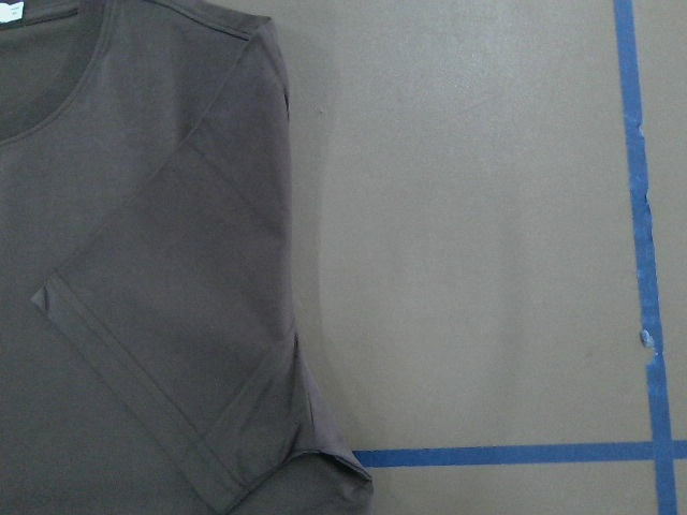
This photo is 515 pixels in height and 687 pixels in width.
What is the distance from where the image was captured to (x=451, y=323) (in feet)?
0.919

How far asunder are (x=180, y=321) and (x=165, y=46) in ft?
0.559

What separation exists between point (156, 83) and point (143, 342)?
0.523ft

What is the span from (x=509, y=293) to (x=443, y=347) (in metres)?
0.047

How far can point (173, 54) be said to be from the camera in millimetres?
308

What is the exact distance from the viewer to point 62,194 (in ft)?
1.012

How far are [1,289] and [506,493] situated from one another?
12.68 inches

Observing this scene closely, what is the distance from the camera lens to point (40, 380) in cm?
29.9

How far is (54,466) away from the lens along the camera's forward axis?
0.295 m

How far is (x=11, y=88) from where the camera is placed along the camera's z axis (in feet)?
1.040

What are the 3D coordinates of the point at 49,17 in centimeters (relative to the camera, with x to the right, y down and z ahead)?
(-18.9, -15.3, 31.7)

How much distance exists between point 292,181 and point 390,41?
0.102 metres

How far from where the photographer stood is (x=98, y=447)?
29.3 cm

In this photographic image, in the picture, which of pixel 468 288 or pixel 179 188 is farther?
pixel 179 188

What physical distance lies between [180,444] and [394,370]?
130mm

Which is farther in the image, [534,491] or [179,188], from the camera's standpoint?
[179,188]

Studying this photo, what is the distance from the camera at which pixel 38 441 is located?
0.973ft

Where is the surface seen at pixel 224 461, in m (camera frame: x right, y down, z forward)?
(-0.068, 0.117, 0.282)

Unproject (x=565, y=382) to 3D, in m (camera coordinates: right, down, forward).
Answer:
(0.121, 0.069, 0.272)

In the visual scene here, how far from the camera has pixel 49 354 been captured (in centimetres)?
30.0
